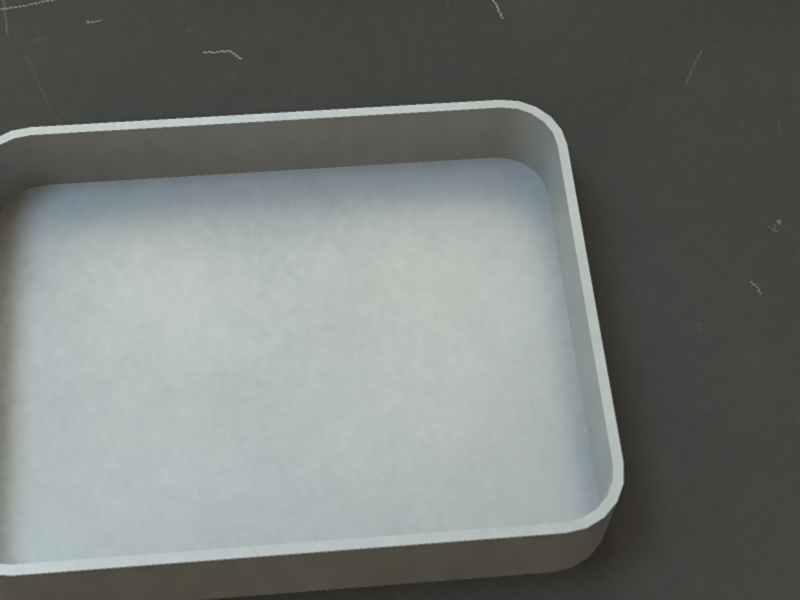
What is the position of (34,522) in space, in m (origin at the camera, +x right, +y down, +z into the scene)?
(-0.076, 0.046, 0.304)

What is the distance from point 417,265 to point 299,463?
0.183ft

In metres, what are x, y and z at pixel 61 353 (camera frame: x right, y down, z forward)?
(-0.075, 0.012, 0.324)

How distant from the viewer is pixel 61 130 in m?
0.329

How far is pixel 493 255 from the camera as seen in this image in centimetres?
33.8

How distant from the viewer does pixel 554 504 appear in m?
0.308

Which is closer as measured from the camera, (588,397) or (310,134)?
(588,397)

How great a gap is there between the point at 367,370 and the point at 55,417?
6.8 cm

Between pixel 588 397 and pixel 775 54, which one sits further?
pixel 775 54

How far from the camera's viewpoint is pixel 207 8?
37.7 cm

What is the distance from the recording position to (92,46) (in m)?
0.370

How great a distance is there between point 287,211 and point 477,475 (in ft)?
0.259

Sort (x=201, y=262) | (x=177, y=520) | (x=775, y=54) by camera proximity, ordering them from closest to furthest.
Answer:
(x=177, y=520)
(x=201, y=262)
(x=775, y=54)

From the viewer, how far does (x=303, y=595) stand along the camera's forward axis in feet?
0.986

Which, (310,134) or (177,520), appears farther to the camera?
(310,134)

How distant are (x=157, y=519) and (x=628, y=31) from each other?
174 millimetres

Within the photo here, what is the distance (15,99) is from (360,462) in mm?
131

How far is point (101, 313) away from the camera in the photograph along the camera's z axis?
32.9cm

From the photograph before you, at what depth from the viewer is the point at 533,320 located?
0.330 metres

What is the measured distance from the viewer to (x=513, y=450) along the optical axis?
12.37 inches

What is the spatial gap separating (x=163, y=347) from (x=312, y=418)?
0.124 feet

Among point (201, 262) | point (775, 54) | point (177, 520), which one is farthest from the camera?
point (775, 54)

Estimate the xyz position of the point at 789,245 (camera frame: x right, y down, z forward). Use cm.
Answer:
(9.2, -1.3, 34.5)
